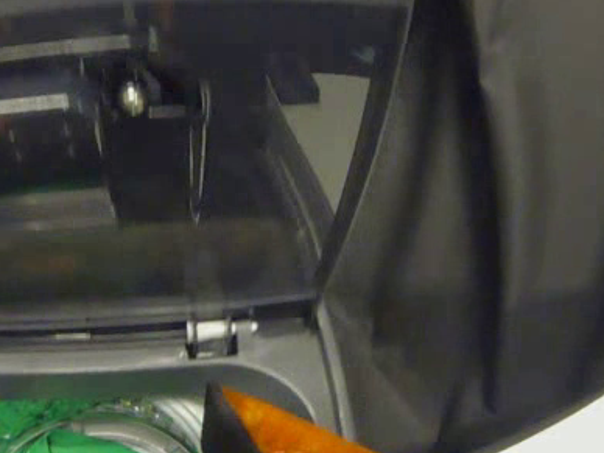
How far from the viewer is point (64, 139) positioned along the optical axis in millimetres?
177

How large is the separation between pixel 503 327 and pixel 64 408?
2.376ft

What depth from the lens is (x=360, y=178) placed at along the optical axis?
0.808ft

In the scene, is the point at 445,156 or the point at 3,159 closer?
the point at 3,159

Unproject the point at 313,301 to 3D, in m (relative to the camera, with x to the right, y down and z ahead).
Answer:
(0.009, 0.052, 0.315)

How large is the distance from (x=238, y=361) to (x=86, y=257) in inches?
4.81

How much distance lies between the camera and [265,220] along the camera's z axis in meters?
0.248

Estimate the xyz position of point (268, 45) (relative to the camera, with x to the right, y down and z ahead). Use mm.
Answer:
(-8, -73, 175)

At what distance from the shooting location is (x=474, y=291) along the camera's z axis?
34.29 inches

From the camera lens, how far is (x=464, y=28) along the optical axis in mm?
693

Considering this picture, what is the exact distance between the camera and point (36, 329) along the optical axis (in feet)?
0.892

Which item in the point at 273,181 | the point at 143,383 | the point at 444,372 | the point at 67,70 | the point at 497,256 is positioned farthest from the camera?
the point at 444,372

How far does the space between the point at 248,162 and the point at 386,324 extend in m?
0.891

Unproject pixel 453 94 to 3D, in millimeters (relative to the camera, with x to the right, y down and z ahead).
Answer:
(271, -236, 807)

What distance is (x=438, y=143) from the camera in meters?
0.915

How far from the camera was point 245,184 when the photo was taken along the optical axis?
0.738 ft

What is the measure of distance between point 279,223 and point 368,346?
0.833 m

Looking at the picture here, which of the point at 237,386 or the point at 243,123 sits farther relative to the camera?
the point at 237,386

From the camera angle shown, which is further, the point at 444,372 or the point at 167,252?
the point at 444,372

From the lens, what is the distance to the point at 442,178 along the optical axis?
36.13 inches

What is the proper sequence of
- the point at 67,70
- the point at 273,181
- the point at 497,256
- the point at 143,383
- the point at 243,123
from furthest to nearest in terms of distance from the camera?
the point at 497,256
the point at 143,383
the point at 273,181
the point at 243,123
the point at 67,70

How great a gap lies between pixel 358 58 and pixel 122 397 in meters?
0.274

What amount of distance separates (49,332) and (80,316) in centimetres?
2.8
